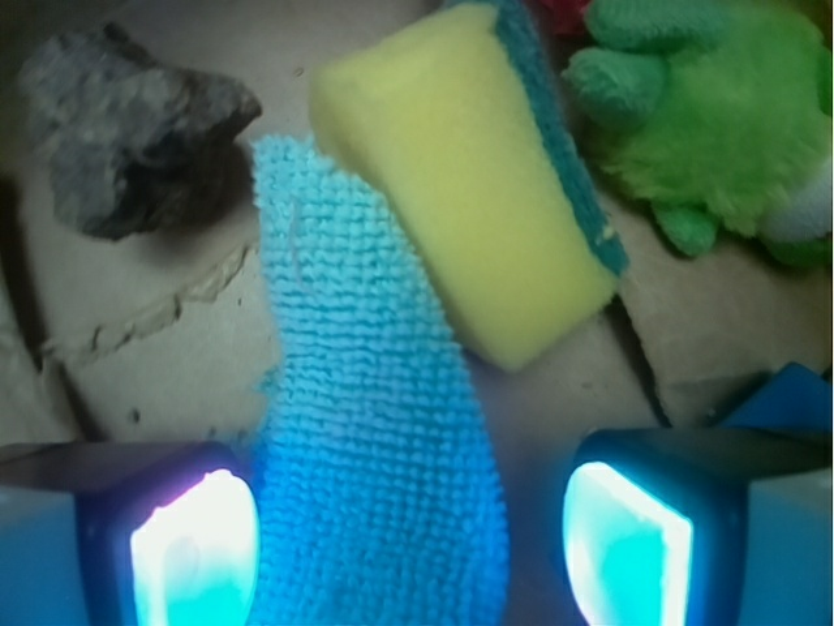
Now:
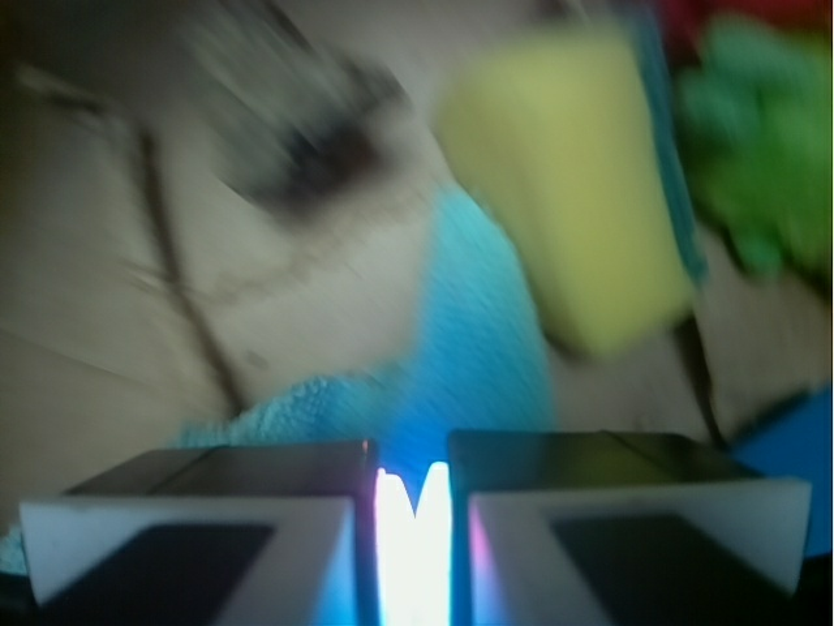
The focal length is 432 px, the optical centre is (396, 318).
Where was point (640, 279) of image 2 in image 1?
[548, 277]
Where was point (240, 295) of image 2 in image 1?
[118, 348]
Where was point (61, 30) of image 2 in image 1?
out of view
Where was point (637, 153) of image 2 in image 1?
[519, 132]
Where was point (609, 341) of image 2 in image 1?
[525, 351]
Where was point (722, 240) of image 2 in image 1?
[646, 221]
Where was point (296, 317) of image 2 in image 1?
[183, 366]
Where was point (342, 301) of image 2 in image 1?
[233, 342]
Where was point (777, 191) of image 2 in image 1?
[695, 157]
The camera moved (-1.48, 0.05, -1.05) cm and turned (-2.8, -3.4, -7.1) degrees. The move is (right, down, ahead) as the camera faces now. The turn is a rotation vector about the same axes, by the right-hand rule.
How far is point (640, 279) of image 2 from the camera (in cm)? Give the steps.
Same point in image 1: (548, 277)
Lens distortion: small
Without the rotation = (548, 277) rotated by (2.8, 3.4, 7.1) degrees = (584, 276)
Parallax in x = 584 - 640 = -56 px
Pixels from centre = 584 - 396 = 188 px
Depth = (focal length * move right - pixels from centre * move ahead) / parallax = (432 * (-1.48) - 188 * (-1.05)) / (-56) = (-639.36 - (-197.4)) / (-56) = -441.96 / (-56) = 7.9 cm
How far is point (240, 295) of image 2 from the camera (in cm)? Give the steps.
Same point in image 1: (118, 348)
Lens distortion: too large to triangulate
Depth ~ 9.5 cm
